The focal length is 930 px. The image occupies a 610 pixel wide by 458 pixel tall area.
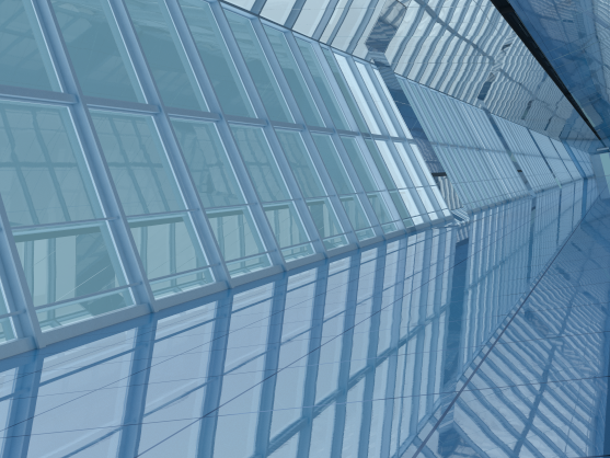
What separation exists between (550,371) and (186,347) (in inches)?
124

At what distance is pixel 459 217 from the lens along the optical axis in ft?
73.0

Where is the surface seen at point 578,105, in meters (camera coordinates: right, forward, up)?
(13.26, 46.01, 5.69)

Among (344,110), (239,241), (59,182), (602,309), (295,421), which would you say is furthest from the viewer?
(59,182)

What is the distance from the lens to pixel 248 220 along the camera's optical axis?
32.4 metres

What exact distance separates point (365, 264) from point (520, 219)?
7298mm

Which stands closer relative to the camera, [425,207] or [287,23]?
[287,23]

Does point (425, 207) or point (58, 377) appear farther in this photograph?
point (425, 207)

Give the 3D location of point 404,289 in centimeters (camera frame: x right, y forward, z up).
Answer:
(79, 805, -44)

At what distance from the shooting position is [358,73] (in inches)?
867

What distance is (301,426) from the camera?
3573mm

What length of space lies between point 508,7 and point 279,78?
4.51 meters

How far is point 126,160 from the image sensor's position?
35.8 m

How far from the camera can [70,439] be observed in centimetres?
403

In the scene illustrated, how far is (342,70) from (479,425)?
19421mm

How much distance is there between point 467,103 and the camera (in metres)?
40.2

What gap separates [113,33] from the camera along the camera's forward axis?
3789cm

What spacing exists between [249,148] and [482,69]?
9390 mm

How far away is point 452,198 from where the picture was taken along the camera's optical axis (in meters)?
22.7

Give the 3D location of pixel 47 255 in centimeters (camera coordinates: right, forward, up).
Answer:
(-997, 3847, -95)

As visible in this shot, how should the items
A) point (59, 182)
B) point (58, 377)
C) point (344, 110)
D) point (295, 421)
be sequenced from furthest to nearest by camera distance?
point (59, 182) → point (344, 110) → point (58, 377) → point (295, 421)

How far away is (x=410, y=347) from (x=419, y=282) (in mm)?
3631

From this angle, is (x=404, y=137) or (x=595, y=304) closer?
(x=595, y=304)
